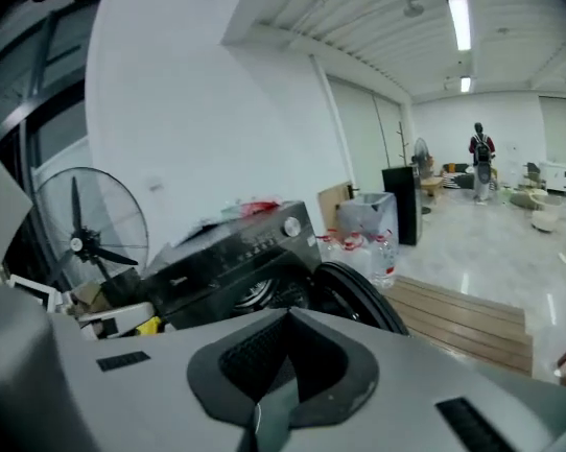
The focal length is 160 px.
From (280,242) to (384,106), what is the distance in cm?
385.8

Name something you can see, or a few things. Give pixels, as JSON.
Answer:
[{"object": "open door", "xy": [356, 291]}]

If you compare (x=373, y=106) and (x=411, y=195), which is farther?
(x=373, y=106)

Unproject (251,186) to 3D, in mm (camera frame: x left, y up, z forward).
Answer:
(245, 304, 1181)

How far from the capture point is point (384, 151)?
248.0 centimetres

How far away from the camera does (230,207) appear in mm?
633

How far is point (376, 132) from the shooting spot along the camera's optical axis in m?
2.308

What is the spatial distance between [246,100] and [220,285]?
1354mm

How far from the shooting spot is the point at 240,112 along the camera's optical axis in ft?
3.491

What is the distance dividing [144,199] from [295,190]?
3.764ft

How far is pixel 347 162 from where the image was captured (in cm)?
171.0

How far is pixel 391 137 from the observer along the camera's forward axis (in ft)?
8.566

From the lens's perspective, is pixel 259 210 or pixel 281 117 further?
pixel 281 117

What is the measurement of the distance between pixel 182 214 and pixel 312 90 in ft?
5.788

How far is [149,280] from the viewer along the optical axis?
1.106ft

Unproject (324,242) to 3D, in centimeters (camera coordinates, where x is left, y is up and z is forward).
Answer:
(-32.6, -13.2, 121.5)

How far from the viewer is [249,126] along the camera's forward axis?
1114 millimetres

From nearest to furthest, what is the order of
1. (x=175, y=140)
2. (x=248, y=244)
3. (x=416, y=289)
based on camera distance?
1. (x=248, y=244)
2. (x=175, y=140)
3. (x=416, y=289)
